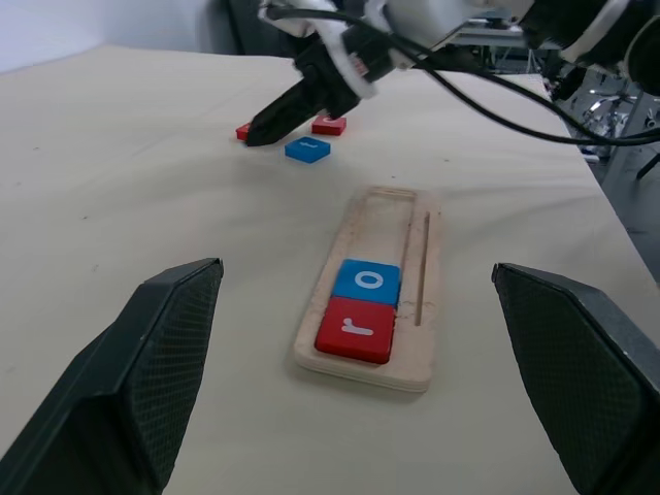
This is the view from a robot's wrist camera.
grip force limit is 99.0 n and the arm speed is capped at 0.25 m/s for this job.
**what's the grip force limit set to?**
the grip force limit is 99.0 n.

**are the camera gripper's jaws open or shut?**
wide open

**Which sits closer to the camera, the spot at pixel (x=596, y=270) or the spot at pixel (x=427, y=308), in this frame?**
The spot at pixel (x=427, y=308)

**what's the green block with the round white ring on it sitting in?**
the block with the white ring is blue, not green, and it's sitting in a light wooden tray.

**Judging by depth only, is the spot at pixel (x=341, y=347) nearer to the viewer than the spot at pixel (x=629, y=341)? (Y/N)**
N

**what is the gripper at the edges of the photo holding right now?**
it isn't holding anything; there's just empty space between its jaws.

**am i right that the loose blue block at pixel (x=308, y=150) is further from camera than the spot at pixel (x=408, y=58)
(Y/N)**
Y

